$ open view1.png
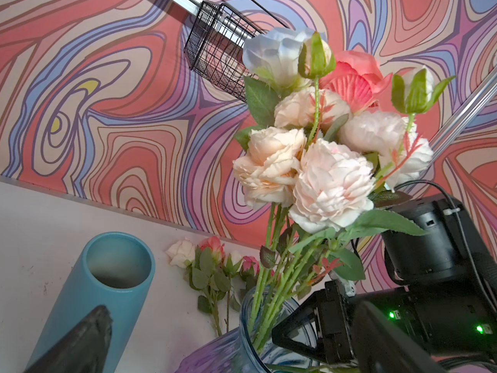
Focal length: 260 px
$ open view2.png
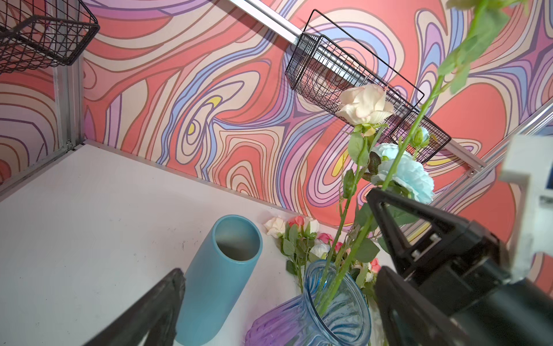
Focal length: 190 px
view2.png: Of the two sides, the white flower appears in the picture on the right.
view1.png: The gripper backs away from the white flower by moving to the left.
